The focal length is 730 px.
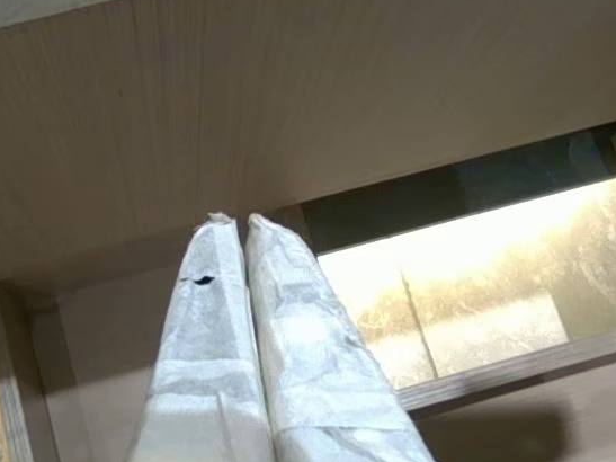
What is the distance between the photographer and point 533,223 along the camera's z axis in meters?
0.81

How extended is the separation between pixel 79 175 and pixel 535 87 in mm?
271

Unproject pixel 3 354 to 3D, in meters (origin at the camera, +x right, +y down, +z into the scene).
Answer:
(-0.234, 0.094, 0.525)

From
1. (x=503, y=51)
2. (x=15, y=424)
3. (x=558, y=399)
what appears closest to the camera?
(x=503, y=51)

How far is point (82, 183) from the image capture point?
0.37 m

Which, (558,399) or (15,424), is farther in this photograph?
(558,399)

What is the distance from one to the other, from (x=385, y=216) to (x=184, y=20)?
53.1cm

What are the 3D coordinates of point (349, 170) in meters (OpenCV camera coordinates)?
(0.023, -0.039, 0.496)

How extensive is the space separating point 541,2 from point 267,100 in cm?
12.7

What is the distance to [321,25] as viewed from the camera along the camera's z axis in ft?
1.00

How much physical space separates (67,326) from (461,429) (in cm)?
38.4

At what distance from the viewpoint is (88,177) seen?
0.36 m

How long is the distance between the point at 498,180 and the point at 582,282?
0.13m

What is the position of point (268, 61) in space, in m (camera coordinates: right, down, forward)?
(-0.019, -0.072, 0.318)

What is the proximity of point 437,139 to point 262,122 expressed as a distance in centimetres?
15.9

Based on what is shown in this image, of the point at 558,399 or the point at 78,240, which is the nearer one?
the point at 78,240

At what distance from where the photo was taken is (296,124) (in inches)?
15.36

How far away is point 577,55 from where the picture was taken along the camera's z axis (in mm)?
432

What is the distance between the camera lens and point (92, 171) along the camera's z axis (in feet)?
1.18

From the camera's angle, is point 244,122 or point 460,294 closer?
point 244,122

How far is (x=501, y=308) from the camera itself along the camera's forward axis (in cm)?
78.3

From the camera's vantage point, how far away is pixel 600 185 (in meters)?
0.83

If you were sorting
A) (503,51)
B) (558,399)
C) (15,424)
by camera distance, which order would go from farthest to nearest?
(558,399)
(15,424)
(503,51)
